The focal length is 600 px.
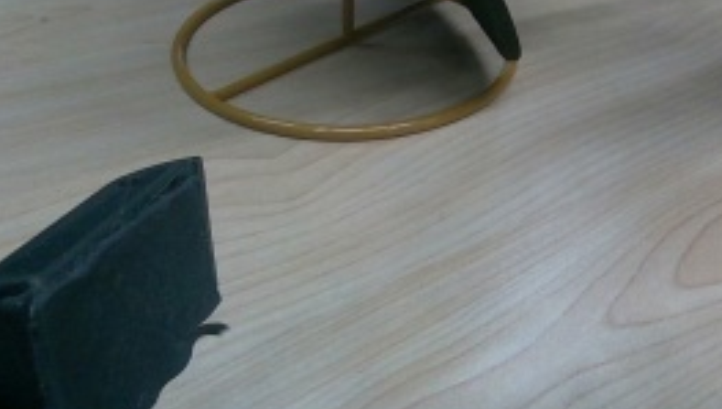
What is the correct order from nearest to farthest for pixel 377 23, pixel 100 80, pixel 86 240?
1. pixel 86 240
2. pixel 100 80
3. pixel 377 23

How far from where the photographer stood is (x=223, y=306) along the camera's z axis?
0.575ft

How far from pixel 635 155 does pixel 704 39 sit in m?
0.12

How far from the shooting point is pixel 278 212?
0.20m

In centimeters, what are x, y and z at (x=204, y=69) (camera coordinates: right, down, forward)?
(-6.8, -5.9, 26.8)

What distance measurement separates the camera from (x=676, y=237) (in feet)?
0.61

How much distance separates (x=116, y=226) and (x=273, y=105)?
176 mm

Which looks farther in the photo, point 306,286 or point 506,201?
point 506,201

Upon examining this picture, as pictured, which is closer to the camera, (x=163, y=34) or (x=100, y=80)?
(x=100, y=80)

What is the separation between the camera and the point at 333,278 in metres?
0.18

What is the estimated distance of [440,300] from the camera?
0.17 meters

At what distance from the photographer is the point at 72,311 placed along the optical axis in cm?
6.7

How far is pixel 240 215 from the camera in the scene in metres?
0.20

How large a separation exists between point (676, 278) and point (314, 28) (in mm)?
205

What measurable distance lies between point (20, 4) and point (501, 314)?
0.30 meters

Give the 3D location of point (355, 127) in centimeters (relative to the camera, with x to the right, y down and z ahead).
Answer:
(-0.2, -3.0, 22.9)

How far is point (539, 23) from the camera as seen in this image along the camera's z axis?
30.3cm

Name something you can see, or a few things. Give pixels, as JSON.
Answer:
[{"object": "ring", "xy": [325, 127]}]
